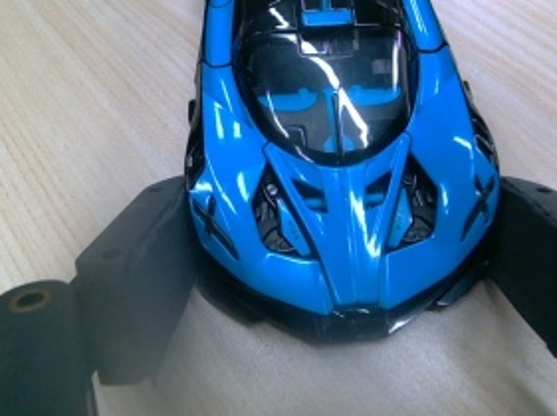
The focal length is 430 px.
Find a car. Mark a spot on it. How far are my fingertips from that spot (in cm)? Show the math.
Where the fingertips would meet: at (338, 202), depth: about 11.2 cm
Car: at (343, 179), depth: about 9.1 cm
Forward = object depth - fingertip depth = 9.1 - 11.2 = -2.1 cm
Right of the fingertips: about -0.1 cm
Down from the fingertips: about -0.6 cm
Straight-line distance = sqrt(forward^2 + right^2 + down^2) = sqrt((-2.1)^2 + (-0.1)^2 + (-0.6)^2) = 2.2 cm
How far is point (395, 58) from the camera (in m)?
0.104
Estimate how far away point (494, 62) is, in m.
0.137
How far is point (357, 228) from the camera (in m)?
0.088
